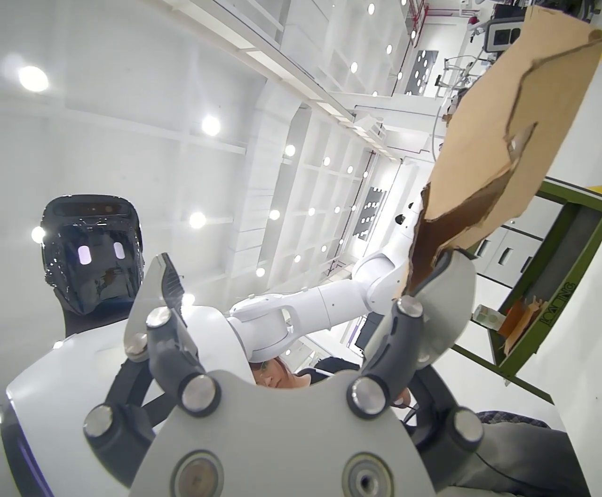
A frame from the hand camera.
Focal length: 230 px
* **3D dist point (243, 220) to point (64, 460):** 486.5 cm
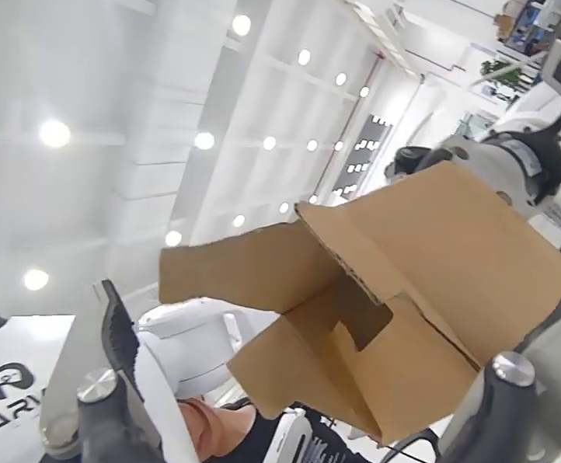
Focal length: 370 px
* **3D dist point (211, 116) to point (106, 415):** 559.2 cm
